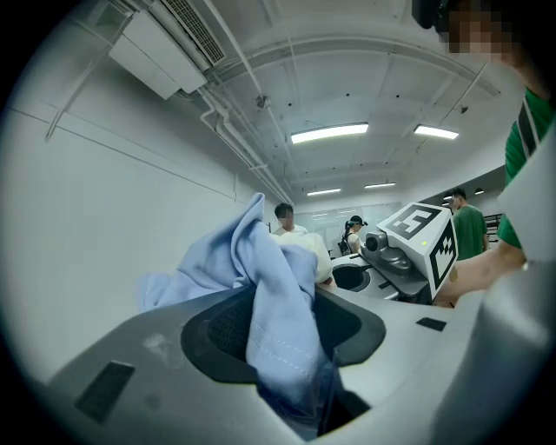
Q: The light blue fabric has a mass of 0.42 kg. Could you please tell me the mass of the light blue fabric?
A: The light blue fabric has a mass of 0.42 kg.
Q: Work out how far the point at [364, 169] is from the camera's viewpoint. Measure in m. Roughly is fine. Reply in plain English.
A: 4.3 meters from the camera.
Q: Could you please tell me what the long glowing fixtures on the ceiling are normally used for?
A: They are normally used to light up a room.
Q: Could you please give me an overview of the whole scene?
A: A wide fisheye view shows a white-walled indoor room with a light blue piece of fabric close to the camera. Several people are in the room, including one in green at the right near a device with black-and-white square markers. Bright ceiling lights, pipes and an air-conditioning unit are visible overhead.
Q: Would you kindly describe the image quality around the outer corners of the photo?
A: Dark, with heavy fisheye vignetting.
